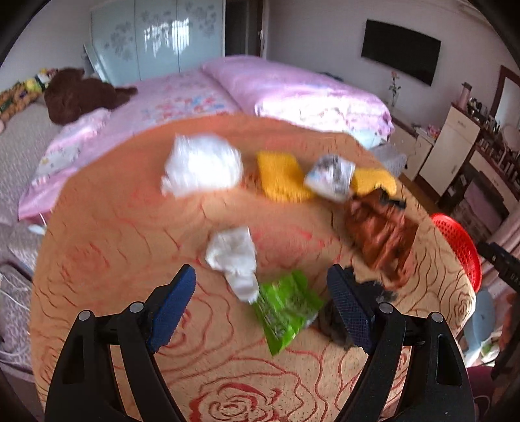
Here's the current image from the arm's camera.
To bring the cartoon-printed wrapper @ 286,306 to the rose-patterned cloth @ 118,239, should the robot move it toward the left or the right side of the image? Left.
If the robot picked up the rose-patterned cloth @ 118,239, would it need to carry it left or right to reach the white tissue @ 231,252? Right.
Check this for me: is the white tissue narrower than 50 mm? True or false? True.
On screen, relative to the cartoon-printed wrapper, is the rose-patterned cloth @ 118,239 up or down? Up.
